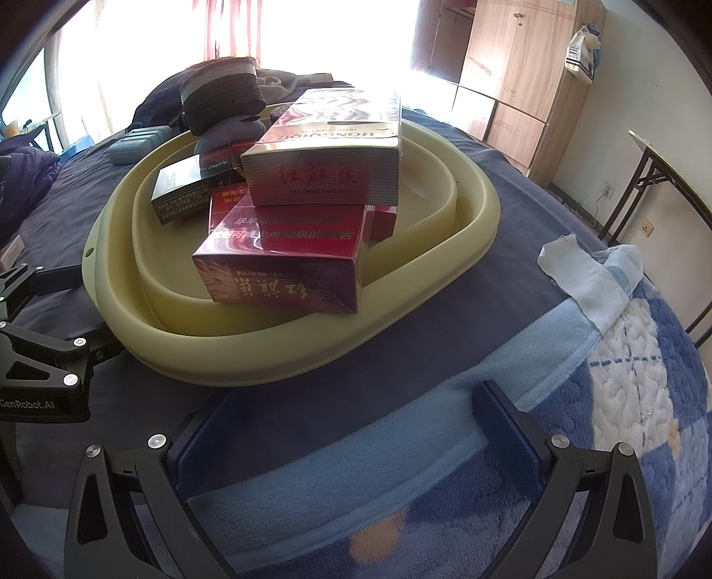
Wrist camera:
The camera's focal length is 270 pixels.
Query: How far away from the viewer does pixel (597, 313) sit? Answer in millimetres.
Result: Depth: 176 mm.
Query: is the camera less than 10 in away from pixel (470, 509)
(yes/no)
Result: Yes
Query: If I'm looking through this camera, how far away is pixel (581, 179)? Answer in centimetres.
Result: Around 139.1 cm.
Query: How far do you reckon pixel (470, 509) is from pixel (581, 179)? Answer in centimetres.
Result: Approximately 226.6 cm.
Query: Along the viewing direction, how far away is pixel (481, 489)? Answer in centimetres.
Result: Approximately 11.3 cm.
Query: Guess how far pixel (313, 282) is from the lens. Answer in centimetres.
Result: I'd say 9.6 cm.
